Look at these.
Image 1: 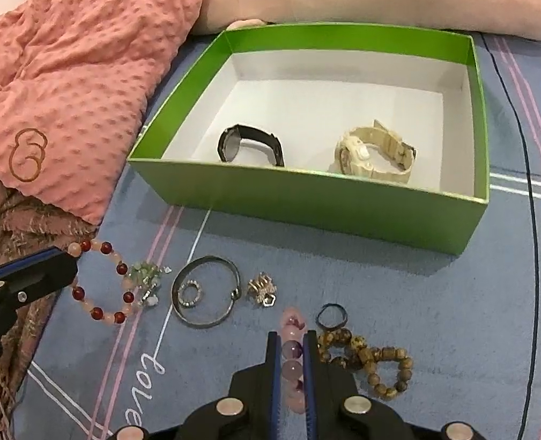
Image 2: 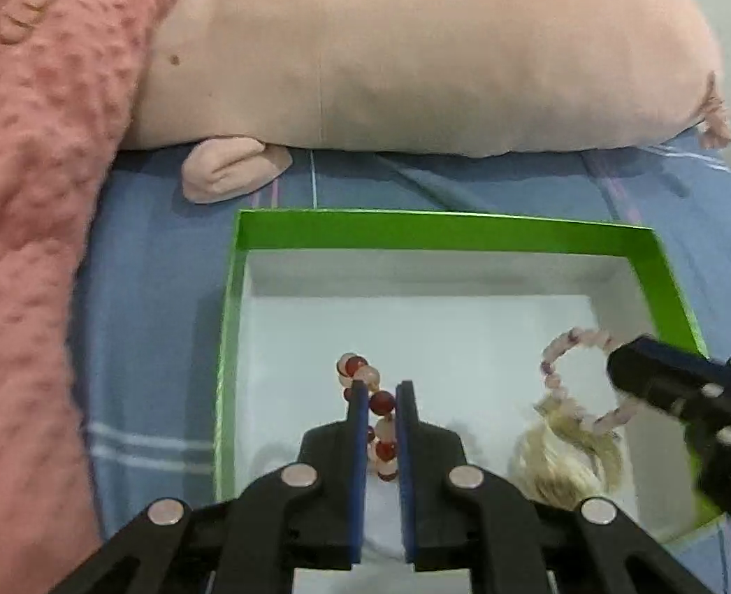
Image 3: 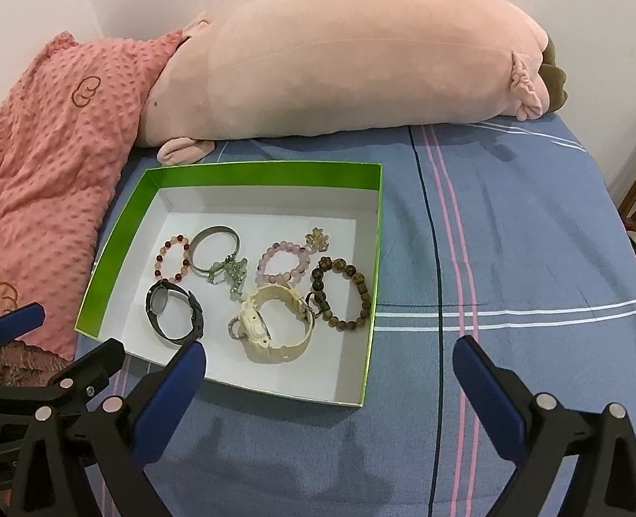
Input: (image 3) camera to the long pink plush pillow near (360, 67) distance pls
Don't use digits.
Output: twenty-nine centimetres
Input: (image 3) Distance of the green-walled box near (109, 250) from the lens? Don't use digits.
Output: twenty-six centimetres
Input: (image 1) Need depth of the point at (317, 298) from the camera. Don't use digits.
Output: twenty-three centimetres
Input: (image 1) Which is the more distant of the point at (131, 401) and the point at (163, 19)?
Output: the point at (163, 19)
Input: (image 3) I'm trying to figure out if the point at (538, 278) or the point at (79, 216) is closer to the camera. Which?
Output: the point at (538, 278)
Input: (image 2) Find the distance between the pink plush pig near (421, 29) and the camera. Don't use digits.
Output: twenty-six centimetres
